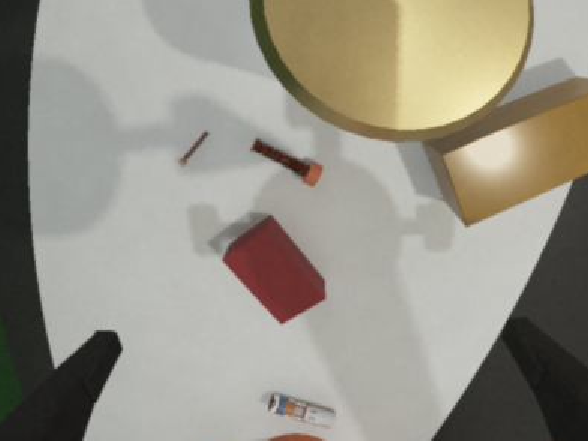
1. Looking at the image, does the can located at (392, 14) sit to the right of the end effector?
Yes.
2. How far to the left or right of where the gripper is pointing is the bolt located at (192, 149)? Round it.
6 cm to the left.
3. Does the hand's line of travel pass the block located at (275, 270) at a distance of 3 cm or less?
No.
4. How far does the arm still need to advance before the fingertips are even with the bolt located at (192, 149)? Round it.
13 cm.
